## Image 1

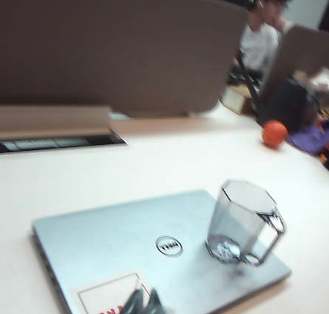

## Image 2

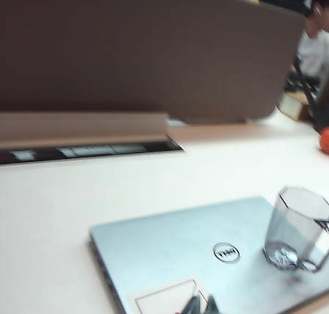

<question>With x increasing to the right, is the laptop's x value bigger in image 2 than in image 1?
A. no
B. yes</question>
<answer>B</answer>
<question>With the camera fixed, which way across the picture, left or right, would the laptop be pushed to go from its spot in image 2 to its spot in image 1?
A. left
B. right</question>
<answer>A</answer>
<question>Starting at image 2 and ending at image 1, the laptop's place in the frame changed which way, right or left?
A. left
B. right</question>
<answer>A</answer>
